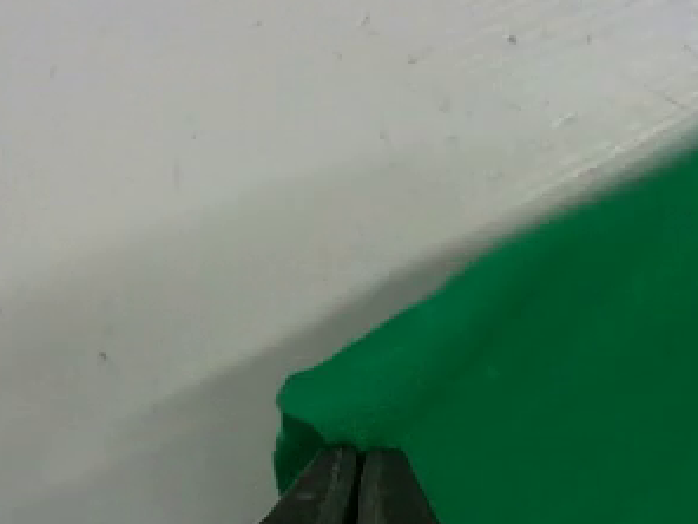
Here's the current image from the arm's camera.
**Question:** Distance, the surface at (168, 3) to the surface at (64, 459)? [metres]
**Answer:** ~0.121 m

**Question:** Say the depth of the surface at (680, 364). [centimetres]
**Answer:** ~19.9 cm

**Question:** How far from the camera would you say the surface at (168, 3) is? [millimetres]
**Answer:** ~248 mm

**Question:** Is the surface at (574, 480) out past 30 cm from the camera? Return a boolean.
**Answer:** false

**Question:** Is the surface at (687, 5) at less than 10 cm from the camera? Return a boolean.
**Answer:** false

